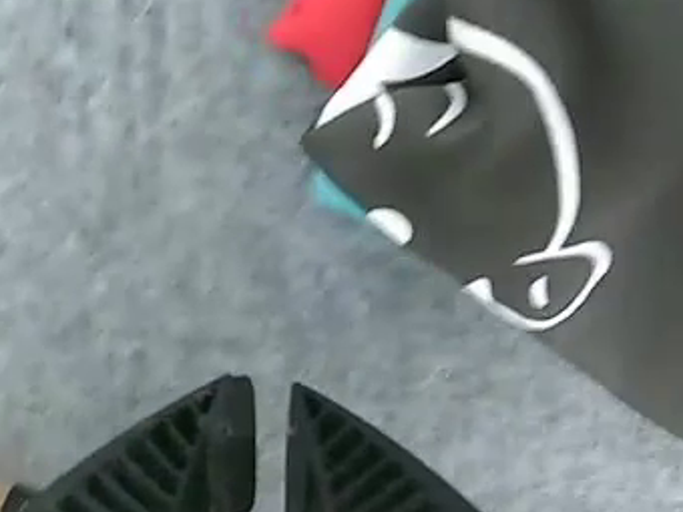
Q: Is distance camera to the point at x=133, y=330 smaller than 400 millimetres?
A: Yes.
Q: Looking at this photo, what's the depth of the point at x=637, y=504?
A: I'd estimate 257 millimetres.
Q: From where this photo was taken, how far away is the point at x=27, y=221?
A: Somewhere near 213 millimetres.
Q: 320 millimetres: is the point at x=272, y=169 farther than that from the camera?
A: No.
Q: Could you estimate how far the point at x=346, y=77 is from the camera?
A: It's about 199 millimetres away.
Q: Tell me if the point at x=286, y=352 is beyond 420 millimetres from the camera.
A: No.
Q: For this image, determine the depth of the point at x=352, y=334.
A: I'd say 229 millimetres.
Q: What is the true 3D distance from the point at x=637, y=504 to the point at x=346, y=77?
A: Roughly 149 millimetres.
